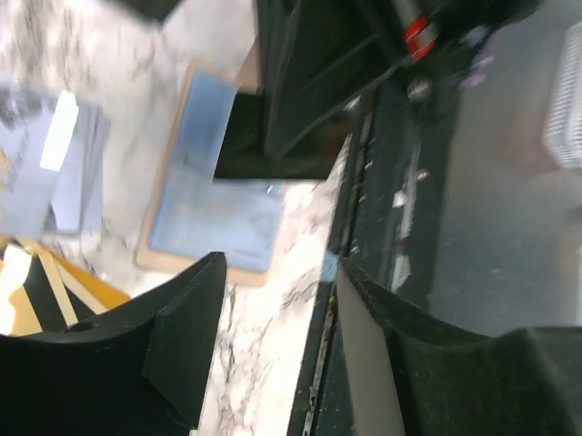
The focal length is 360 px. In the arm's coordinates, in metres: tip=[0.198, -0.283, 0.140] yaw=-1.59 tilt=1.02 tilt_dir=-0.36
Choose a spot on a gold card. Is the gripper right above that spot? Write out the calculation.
Gold card: pixel (50, 282)
Where the gripper would land: (198, 256)
Gap right in the image ≈ -0.094 m
Gap up in the image ≈ -0.014 m
Image right, in the arm's axes = (cos(yaw), sin(yaw)) = (cos(-1.59), sin(-1.59)) = (-0.019, -1.000)
Image up, in the arm's axes = (-sin(yaw), cos(yaw)) = (1.000, -0.019)
Move = gap right * image right + gap up * image up = -0.094 * (-0.019, -1.000) + (-0.014) * (1.000, -0.019) = (-0.012, 0.094) m
Goal = tip + move = (0.198, -0.283) + (-0.012, 0.094) = (0.186, -0.189) m
Distance to move = sqrt((-0.012)^2 + 0.094^2) = 0.095 m
Lined up (within 0.02 m)? 0.095 >= 0.02, so no
